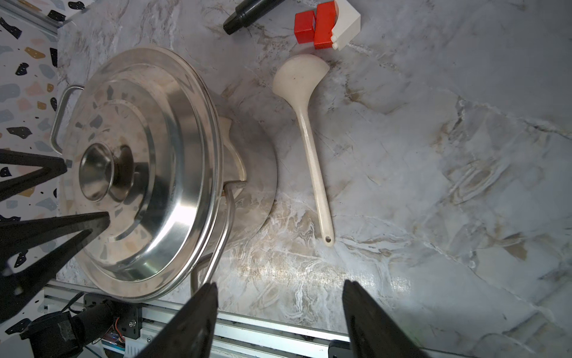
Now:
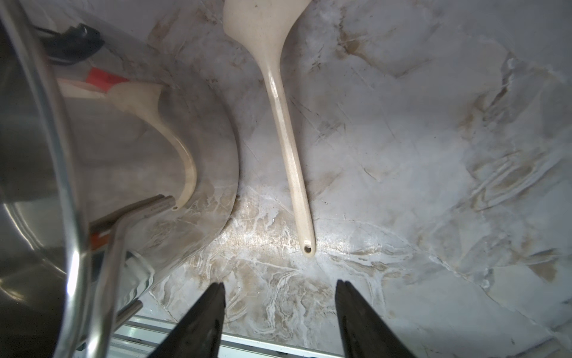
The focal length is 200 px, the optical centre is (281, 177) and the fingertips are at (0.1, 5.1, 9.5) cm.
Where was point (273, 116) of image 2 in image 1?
[302, 142]
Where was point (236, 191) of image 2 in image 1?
[274, 196]
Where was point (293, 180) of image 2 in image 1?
[316, 186]
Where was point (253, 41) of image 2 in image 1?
[291, 96]
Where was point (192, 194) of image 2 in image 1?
[240, 193]
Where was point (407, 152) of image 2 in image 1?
[397, 163]
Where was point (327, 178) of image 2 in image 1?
[341, 184]
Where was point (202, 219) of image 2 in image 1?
[245, 216]
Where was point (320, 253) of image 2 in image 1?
[338, 243]
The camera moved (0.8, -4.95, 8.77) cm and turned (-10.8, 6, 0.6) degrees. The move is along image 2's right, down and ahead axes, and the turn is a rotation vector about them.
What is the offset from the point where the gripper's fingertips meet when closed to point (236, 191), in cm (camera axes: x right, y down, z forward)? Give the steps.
Match in image 1: (274, 196)
Lens distortion: small
Without the rotation = (274, 196) rotated by (10.8, -6, -0.6) degrees = (253, 158)
Shift in y = 158 − 191 = -33 px
Pixels from centre = 158 − 177 = -19 px
Depth = (focal length × move down − pixels from centre × move ahead) ÷ shift = (200 × (-4.95) − (-19) × 8.77) ÷ (-33) = (-990 − (-166.63)) ÷ (-33) = -823.37 ÷ (-33) = 25.0 cm
Right of the camera ≈ -5.6 cm
Down from the camera ≈ 1.5 cm
Offset = (right, down, depth) − fingertips = (-5.6, 1.5, 25.0) − (0.1, 5.1, 9.5) = (-5.7, -3.6, 15.5) cm
Is that point where the fingertips would close? no
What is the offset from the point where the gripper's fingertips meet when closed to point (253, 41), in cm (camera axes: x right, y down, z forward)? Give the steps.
Match in image 1: (291, 96)
Lens distortion: small
Without the rotation = (291, 96) rotated by (10.8, -6, -0.6) degrees = (269, 48)
Shift in x = 269 − 253 = 16 px
Pixels from centre = 269 − 281 = -12 px
Depth = (focal length × move right − pixels from centre × move ahead) ÷ shift = (200 × 0.8 − (-12) × 8.77) ÷ 16 = (160 − (-105.24)) ÷ 16 = 265.24 ÷ 16 = 16.6 cm
Right of the camera ≈ -2.4 cm
Down from the camera ≈ -10.5 cm
Offset = (right, down, depth) − fingertips = (-2.4, -10.5, 16.6) − (0.1, 5.1, 9.5) = (-2.5, -15.6, 7.1) cm
Is that point where the fingertips would close? no
